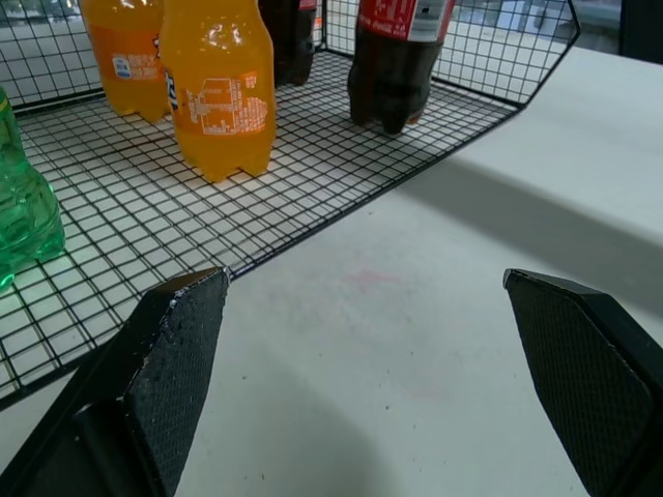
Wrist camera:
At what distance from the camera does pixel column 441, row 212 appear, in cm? 25.3 cm
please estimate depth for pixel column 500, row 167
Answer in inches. 11.8 in
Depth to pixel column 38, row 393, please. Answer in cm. 15.1 cm
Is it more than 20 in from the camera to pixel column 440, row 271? no
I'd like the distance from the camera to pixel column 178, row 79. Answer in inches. 8.9 in
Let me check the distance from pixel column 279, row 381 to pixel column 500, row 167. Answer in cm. 23.1 cm
